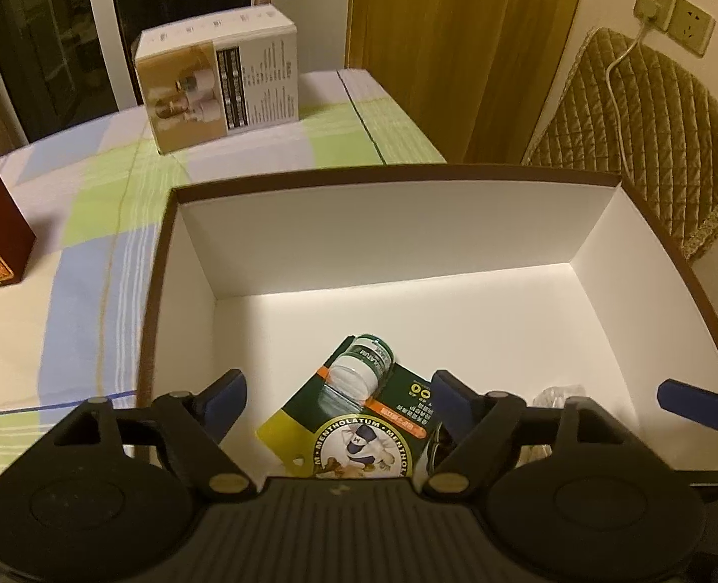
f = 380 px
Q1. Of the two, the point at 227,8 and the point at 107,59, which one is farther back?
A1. The point at 227,8 is deeper.

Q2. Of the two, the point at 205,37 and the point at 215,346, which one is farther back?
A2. The point at 205,37 is deeper.

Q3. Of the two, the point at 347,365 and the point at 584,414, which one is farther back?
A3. The point at 347,365 is deeper.

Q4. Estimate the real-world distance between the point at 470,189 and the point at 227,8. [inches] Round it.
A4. It comes to 86 in.

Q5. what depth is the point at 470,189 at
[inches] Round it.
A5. It's about 9 in away.

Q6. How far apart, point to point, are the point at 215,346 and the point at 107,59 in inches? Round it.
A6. Roughly 62 in.

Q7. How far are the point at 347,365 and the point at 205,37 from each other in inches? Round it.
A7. Roughly 15 in.

